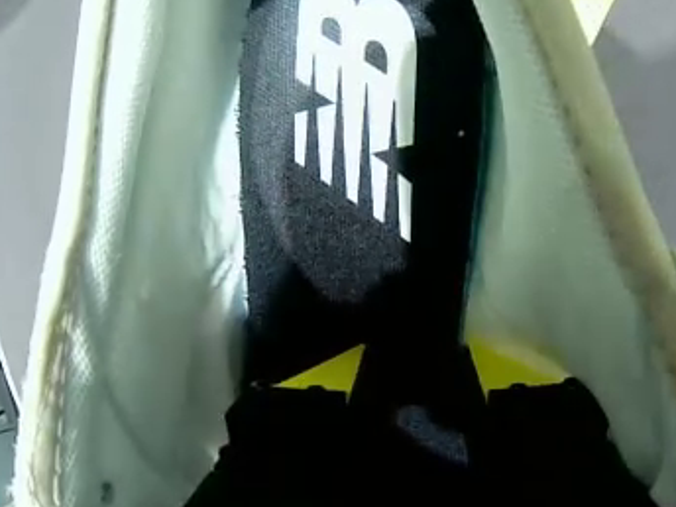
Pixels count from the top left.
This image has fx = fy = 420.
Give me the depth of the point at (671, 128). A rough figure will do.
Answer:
About 10 cm.
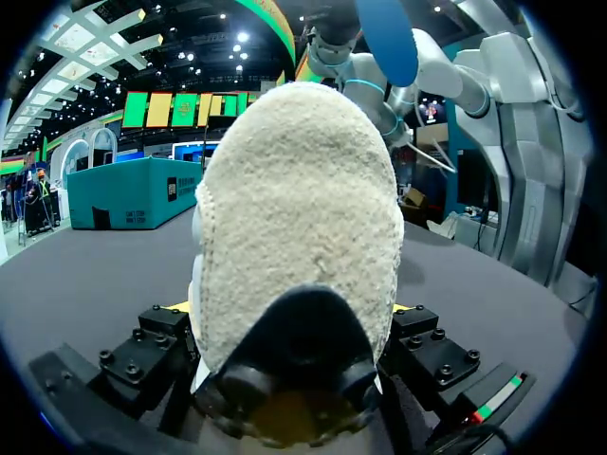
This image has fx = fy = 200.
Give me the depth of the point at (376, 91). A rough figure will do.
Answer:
About 35 cm.
